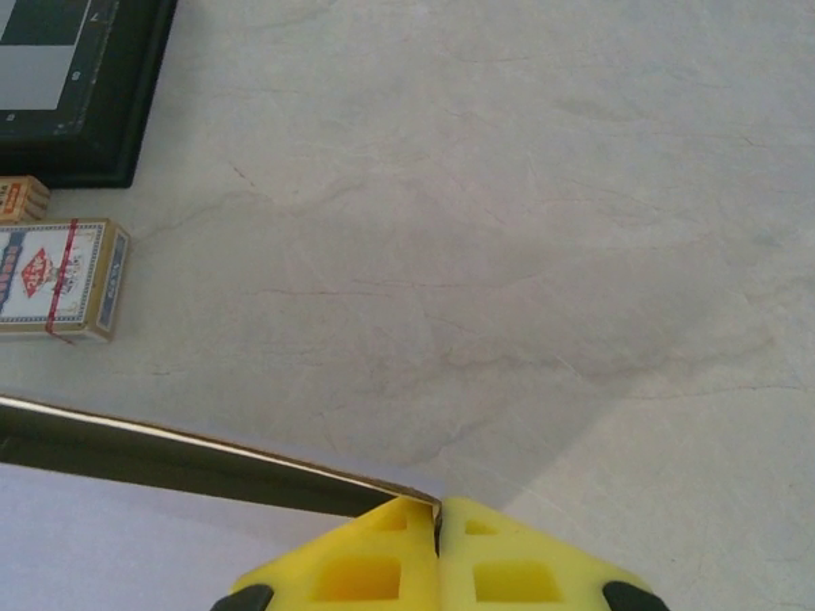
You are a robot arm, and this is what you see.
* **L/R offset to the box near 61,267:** left 17.7 cm
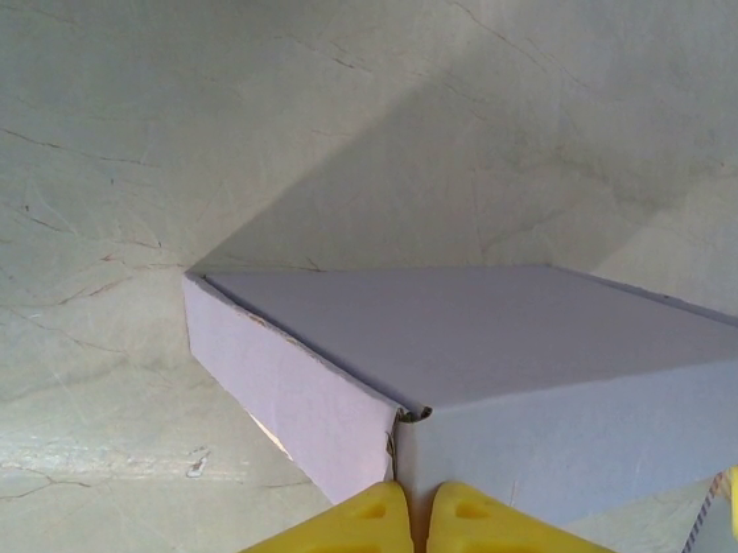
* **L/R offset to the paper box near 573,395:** right 3.2 cm
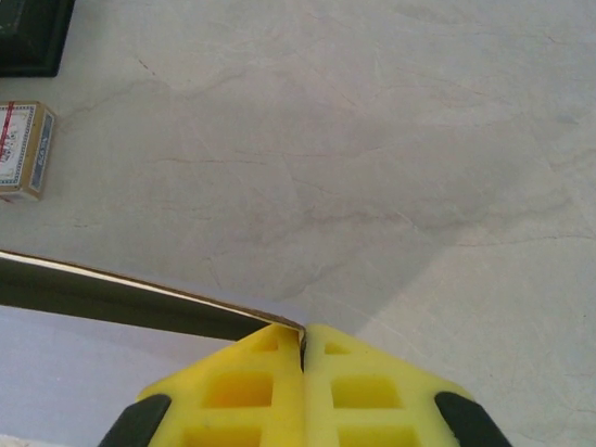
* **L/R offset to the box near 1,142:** left 17.6 cm
